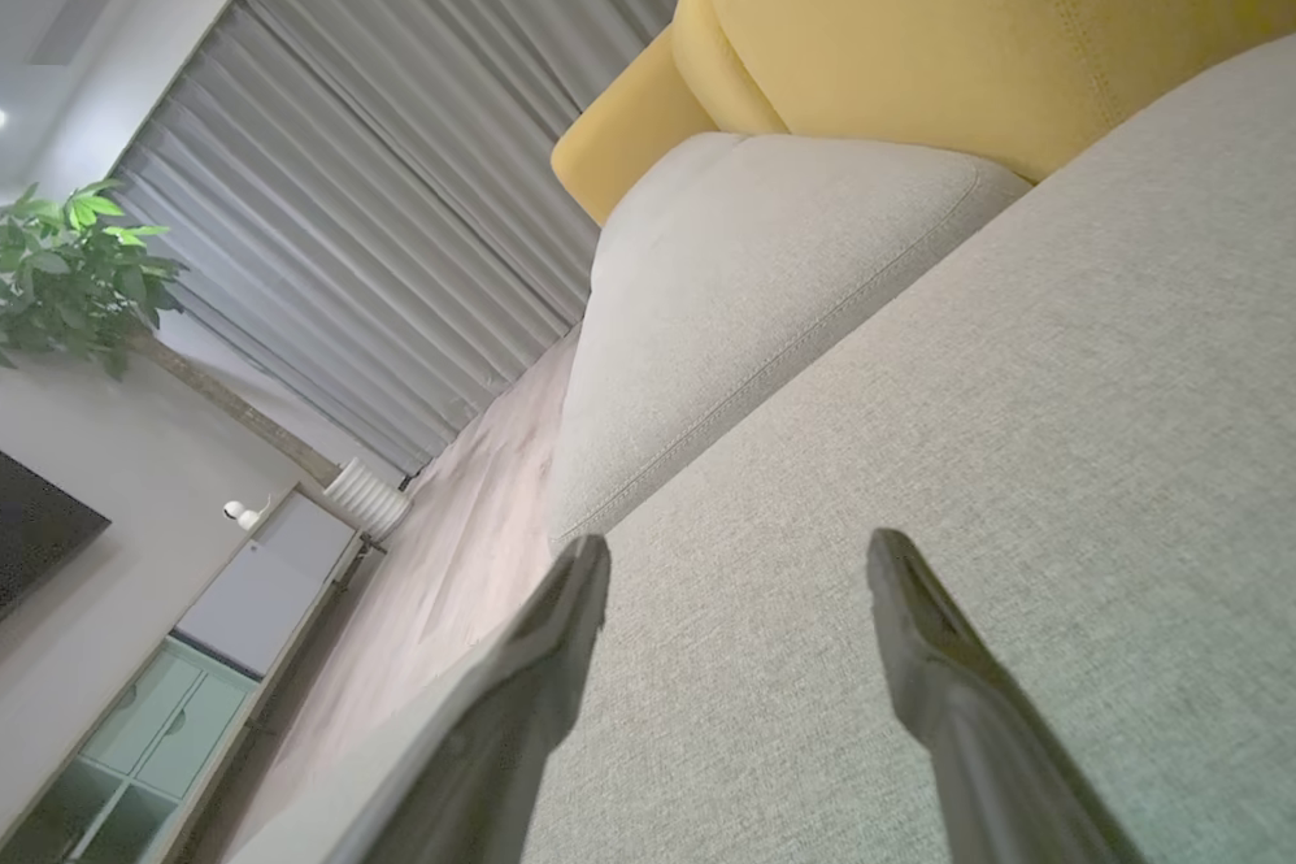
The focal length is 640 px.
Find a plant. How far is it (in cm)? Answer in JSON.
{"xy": [66, 276], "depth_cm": 241.8}
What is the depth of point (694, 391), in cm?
57.8
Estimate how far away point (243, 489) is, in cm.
292.9
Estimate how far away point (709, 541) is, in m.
0.31
